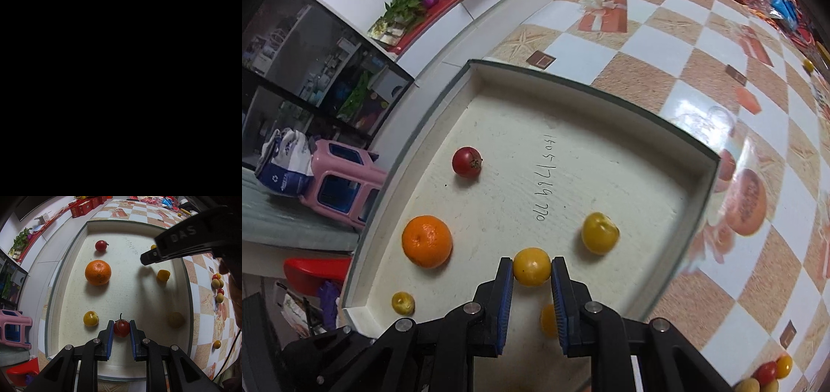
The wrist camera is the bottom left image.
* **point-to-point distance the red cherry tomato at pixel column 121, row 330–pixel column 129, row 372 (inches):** 2.6
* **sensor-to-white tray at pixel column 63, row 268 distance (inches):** 5.0
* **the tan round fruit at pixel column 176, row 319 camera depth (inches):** 4.6
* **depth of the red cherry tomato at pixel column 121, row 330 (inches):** 4.2
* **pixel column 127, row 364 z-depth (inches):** 4.6
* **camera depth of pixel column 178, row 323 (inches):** 4.5
